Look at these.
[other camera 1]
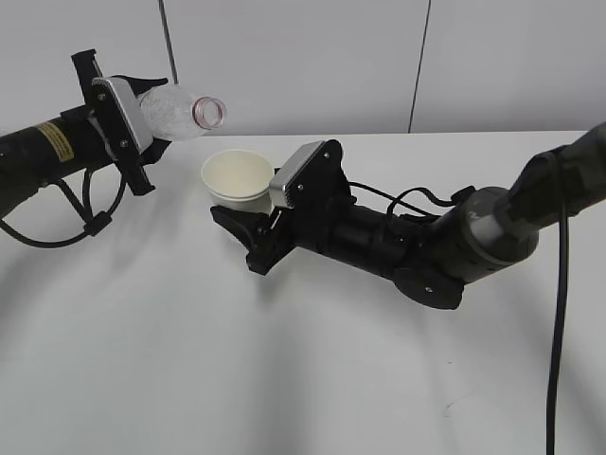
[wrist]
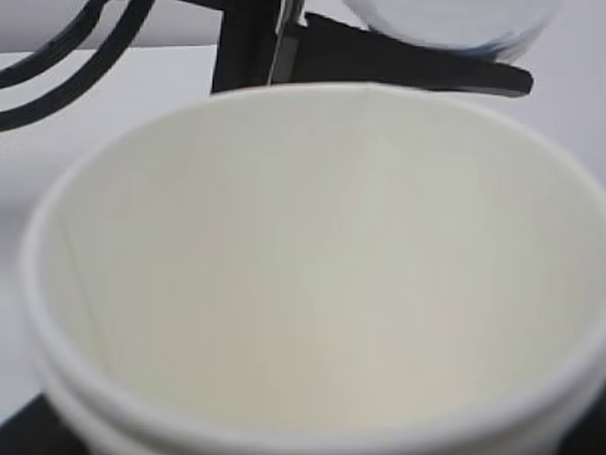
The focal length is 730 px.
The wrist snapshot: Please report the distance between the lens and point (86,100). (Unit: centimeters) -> 53.9 centimetres
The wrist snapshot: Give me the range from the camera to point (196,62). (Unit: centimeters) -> 63.9 centimetres
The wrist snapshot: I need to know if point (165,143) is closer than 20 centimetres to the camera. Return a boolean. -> True
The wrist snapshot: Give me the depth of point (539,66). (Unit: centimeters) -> 44.9 centimetres
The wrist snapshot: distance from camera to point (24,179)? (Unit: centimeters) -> 42.1 centimetres
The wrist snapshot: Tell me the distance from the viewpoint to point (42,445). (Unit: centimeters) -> 8.1 centimetres
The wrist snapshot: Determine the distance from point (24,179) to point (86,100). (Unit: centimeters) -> 13.5 centimetres
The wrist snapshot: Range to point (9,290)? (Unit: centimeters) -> 32.4 centimetres
